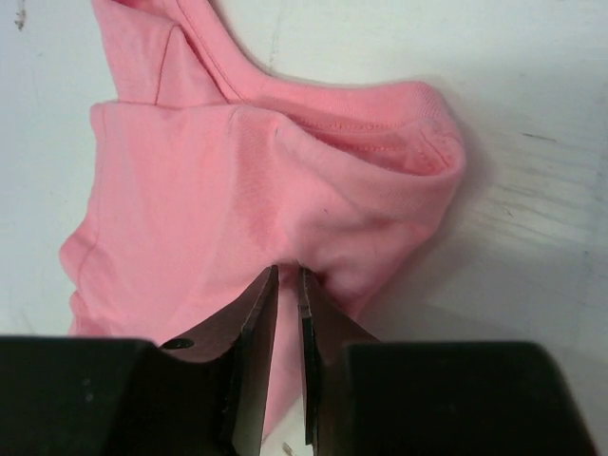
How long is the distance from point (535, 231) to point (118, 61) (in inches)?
9.29

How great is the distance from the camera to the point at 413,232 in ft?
0.39

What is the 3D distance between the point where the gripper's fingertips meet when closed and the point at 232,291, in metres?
0.04

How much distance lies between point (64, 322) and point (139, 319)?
0.17m

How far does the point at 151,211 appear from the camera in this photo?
221mm

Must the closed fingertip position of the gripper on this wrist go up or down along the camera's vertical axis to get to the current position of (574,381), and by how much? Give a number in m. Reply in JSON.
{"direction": "down", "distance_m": 0.022}

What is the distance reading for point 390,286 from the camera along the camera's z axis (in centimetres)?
12.9

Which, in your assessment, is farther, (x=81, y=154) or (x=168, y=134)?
(x=81, y=154)

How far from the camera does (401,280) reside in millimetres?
126

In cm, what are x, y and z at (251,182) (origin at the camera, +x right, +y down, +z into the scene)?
(-2.2, -2.2, 15.8)

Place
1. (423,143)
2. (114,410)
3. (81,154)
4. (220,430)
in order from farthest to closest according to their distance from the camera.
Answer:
(81,154) > (423,143) > (220,430) > (114,410)

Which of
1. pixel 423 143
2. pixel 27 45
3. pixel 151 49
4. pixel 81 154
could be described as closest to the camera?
pixel 423 143

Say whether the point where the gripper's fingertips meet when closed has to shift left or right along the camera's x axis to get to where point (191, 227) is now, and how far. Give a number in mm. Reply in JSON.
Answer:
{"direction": "left", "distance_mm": 53}

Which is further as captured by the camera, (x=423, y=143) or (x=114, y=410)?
(x=423, y=143)

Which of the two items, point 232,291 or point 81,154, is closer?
point 232,291

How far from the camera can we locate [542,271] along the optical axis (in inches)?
3.85

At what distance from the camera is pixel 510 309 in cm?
10.3

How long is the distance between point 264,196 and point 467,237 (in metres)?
0.08

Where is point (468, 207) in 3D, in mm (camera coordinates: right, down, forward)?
(49, -8, 109)

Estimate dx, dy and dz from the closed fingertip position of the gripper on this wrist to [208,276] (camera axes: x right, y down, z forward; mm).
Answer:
(-41, 5, 36)

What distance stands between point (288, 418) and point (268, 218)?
88 mm

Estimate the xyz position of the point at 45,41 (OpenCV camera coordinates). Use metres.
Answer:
(-0.234, -0.174, 0.332)

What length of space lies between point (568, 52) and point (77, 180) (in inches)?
12.95

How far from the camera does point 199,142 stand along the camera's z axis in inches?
7.29

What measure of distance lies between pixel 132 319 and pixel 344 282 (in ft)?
0.56

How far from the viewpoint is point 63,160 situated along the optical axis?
32.1 centimetres

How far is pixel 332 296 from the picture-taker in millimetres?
139
